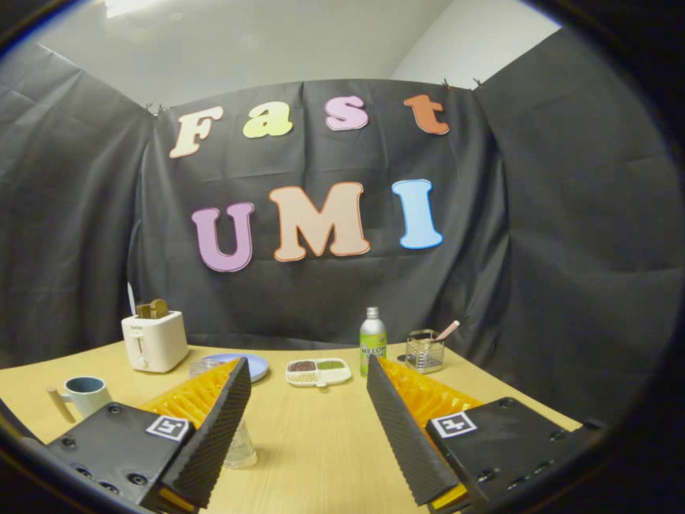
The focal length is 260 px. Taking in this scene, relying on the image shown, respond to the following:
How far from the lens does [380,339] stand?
551 mm

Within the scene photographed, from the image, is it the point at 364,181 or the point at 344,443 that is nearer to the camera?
the point at 344,443

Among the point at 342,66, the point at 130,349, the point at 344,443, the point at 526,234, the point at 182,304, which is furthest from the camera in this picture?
the point at 342,66

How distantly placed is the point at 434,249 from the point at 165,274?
1.16 meters

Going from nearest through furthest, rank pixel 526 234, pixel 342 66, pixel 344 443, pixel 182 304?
pixel 344 443, pixel 526 234, pixel 182 304, pixel 342 66

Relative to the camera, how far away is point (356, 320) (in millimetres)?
966

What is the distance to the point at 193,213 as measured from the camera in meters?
1.01

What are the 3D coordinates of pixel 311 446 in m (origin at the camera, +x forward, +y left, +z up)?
(0.290, 0.035, -0.330)

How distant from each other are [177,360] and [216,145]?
3.553 feet

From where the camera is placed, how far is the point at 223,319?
38.69 inches

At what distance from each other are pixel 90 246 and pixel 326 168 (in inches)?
43.47

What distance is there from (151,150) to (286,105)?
799 mm

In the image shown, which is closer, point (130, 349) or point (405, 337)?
point (130, 349)

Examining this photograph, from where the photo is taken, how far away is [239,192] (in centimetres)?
101.3

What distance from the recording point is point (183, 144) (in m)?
1.05

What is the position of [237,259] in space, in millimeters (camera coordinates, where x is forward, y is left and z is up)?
(991, 423, -13)

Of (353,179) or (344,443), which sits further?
(353,179)

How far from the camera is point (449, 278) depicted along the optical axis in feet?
3.00

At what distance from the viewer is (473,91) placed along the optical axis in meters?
0.95

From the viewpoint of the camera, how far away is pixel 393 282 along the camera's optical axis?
961 millimetres

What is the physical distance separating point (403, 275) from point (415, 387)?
0.87 metres

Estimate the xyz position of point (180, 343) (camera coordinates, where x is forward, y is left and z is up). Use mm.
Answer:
(646, 490, -307)

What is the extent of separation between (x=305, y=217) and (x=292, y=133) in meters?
0.47
